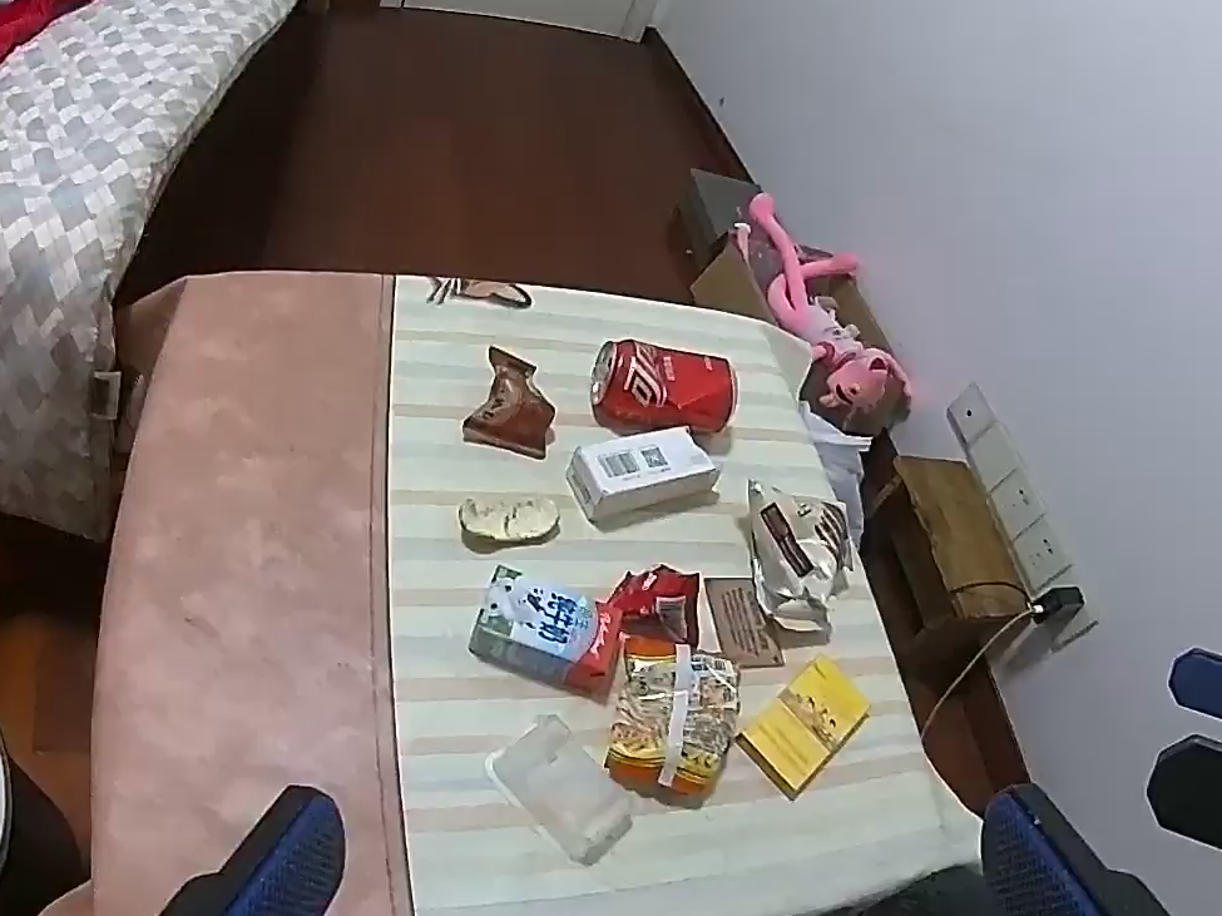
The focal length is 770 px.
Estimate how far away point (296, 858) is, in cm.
9.6
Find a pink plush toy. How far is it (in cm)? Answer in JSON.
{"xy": [814, 306], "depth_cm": 130.5}
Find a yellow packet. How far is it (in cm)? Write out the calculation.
Pixel: (804, 726)
Endpoints: (778, 695), (835, 754)
Size in pixels = √((835 − 778)² + (754 − 695)²) = 82 px
Real size ≈ 5.9 cm
Depth = focal length × real size ÷ size in pixels = 770 × 5.9 ÷ 82 = 55.4 cm
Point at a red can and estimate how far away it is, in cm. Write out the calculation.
Pixel: (663, 387)
Endpoints: (592, 385), (736, 387)
Size in pixels = √((736 − 592)² + (387 − 385)²) = 144 px
Real size ≈ 11.8 cm
Depth = focal length × real size ÷ size in pixels = 770 × 11.8 ÷ 144 = 63.1 cm
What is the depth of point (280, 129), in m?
1.413
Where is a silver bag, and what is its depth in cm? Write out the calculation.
Pixel: (797, 553)
Endpoints: (799, 498), (799, 632)
Size in pixels = 632 − 498 = 134 px
Real size ≈ 10.1 cm
Depth = focal length × real size ÷ size in pixels = 770 × 10.1 ÷ 134 = 58.0 cm
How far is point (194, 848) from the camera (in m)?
0.354
